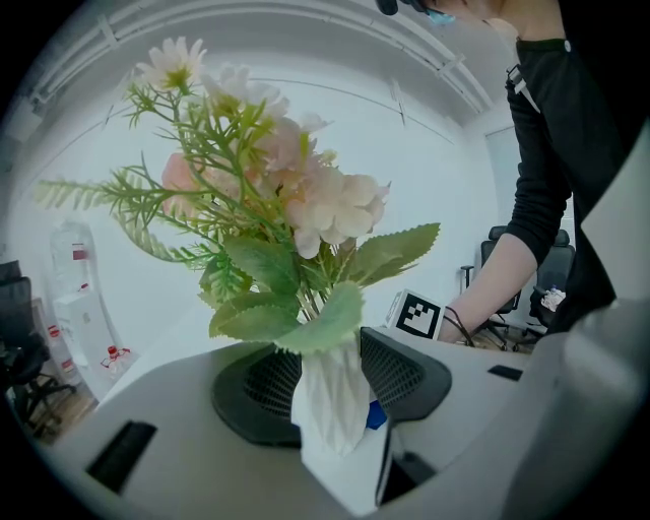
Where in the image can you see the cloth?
[378,414]

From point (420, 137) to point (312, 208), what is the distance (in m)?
1.640

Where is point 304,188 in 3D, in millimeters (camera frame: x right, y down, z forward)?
(-13, -41, 85)

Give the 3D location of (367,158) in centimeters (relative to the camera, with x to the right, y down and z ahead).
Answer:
(26.6, -65.7, 89.9)

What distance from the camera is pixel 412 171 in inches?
39.21

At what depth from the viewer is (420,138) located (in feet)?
3.380

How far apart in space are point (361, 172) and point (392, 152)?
35.6cm

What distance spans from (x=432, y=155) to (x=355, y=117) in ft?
2.467

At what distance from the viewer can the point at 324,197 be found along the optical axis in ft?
0.286

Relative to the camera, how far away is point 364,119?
0.888m

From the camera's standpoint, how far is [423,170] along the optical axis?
102.2 centimetres

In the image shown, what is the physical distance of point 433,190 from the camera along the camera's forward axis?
3.419 ft

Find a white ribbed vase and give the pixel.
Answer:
[330,391]

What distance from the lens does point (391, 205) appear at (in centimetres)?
95.6

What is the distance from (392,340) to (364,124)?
131.8 centimetres

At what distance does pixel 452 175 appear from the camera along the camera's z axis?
3.597ft
